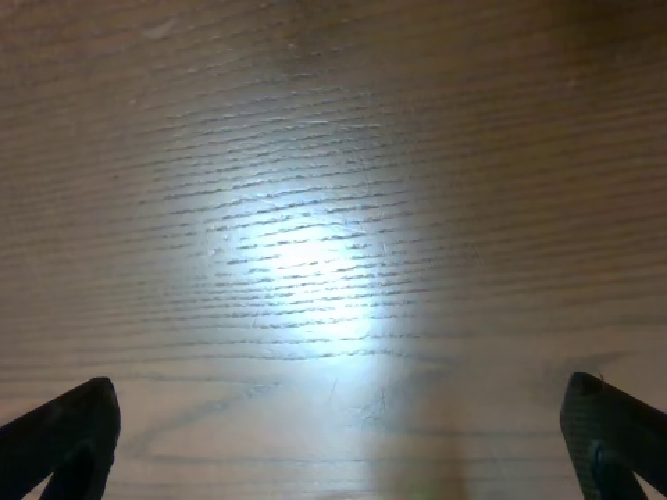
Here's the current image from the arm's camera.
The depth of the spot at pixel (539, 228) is 6.9 inches.
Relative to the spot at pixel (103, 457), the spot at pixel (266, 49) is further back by 2.4 inches.
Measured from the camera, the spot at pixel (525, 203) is 6.8 inches away.
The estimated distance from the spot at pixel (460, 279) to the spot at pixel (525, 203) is 1.6 inches.
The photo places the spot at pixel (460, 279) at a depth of 7.5 inches.
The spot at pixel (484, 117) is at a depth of 6.2 inches.
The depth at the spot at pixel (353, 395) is 8.9 inches.
